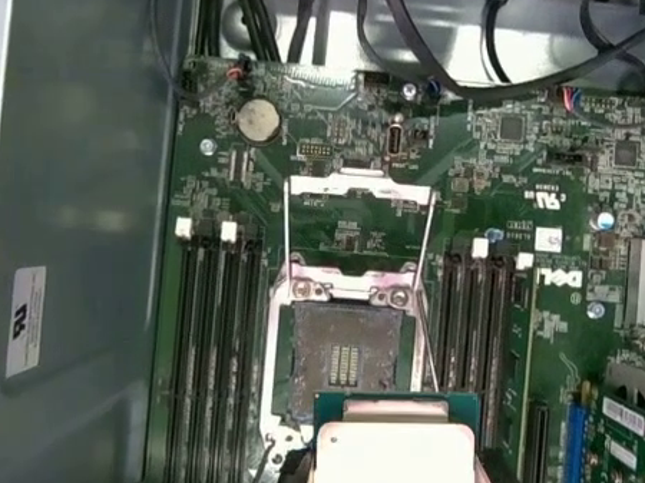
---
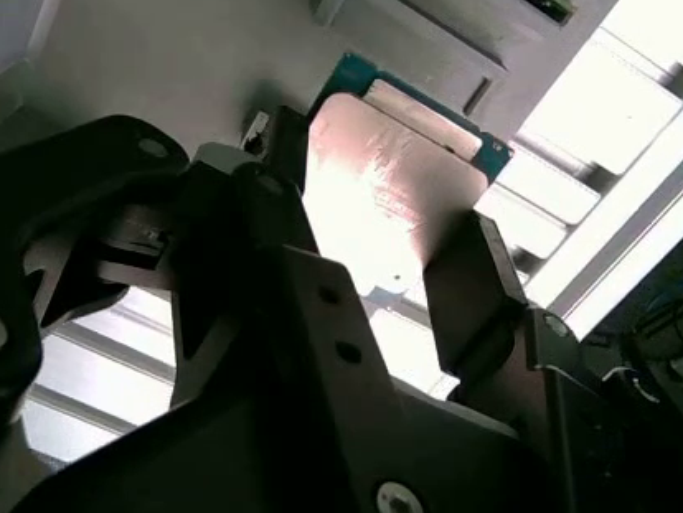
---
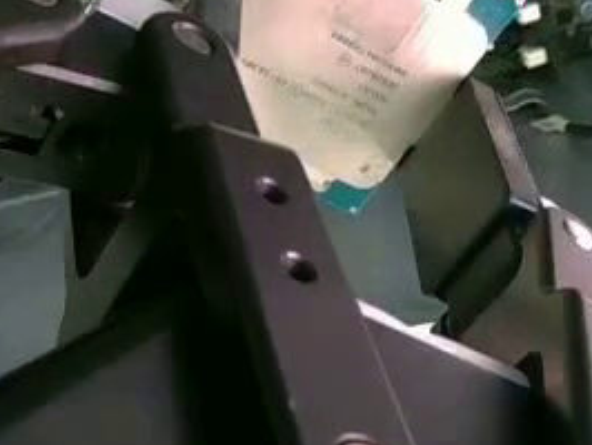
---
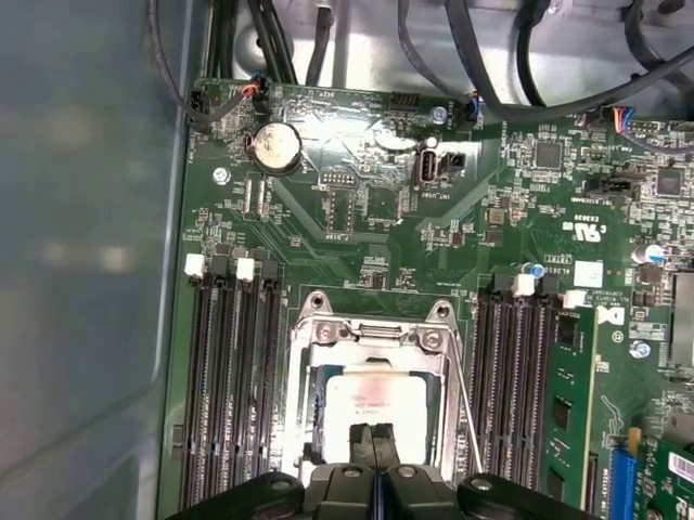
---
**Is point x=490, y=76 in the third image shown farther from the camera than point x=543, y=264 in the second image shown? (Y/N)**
Y

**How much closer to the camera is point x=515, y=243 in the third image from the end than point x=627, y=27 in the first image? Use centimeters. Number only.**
4.3

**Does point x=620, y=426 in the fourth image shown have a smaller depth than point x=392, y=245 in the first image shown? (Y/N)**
Y

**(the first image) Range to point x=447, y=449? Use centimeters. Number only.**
14.7

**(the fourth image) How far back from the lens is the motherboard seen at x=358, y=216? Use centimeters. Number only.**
19.2

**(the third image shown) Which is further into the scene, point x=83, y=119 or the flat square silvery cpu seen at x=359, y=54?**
flat square silvery cpu seen at x=359, y=54

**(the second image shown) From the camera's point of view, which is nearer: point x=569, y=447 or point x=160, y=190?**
point x=569, y=447

